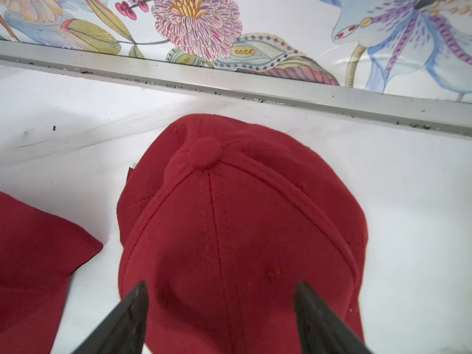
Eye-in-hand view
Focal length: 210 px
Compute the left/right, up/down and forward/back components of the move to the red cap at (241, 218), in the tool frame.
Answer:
Right: 0.9 cm / up: 2.8 cm / forward: 1.5 cm
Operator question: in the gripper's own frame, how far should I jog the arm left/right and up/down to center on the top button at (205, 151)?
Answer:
Left: 0.8 cm / up: 5.2 cm
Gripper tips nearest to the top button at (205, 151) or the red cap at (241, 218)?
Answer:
The red cap
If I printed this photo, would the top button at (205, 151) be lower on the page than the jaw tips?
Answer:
No
